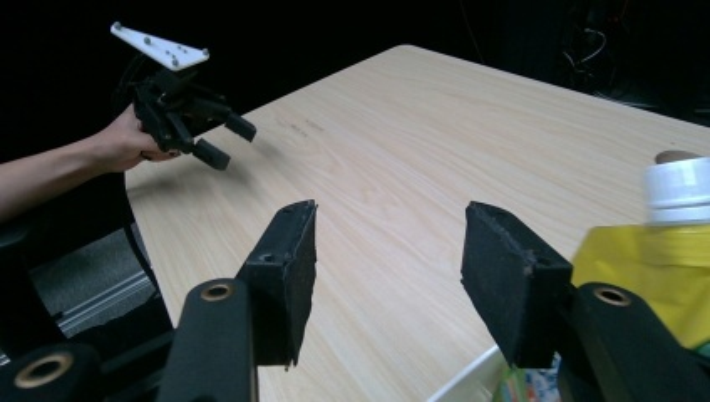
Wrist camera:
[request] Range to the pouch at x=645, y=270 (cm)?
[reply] 13.6
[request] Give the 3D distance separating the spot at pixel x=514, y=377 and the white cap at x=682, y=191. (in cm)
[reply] 17.9
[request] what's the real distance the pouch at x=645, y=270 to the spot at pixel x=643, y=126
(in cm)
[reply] 41.9
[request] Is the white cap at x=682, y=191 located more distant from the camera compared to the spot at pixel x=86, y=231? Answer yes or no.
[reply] no
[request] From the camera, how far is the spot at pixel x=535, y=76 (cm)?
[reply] 142.4
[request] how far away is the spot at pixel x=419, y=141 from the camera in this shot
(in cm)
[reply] 50.1
